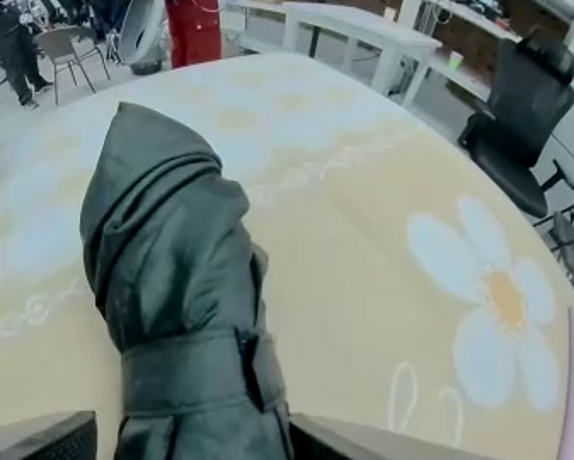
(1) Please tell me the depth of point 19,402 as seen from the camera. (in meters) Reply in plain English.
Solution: From the lens, point 19,402 is about 0.06 meters away.
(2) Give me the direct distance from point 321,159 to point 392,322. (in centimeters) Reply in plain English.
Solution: Between point 321,159 and point 392,322, the distance is 13 centimeters.
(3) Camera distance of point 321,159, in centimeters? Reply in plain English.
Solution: The distance from the camera to point 321,159 is 22 centimeters.
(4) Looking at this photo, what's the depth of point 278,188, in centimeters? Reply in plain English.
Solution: The distance between the lens and point 278,188 is 19 centimeters.
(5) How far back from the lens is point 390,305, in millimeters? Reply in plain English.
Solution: Point 390,305 is at a depth of 149 millimeters.
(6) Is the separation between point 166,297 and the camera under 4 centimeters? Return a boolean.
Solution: false
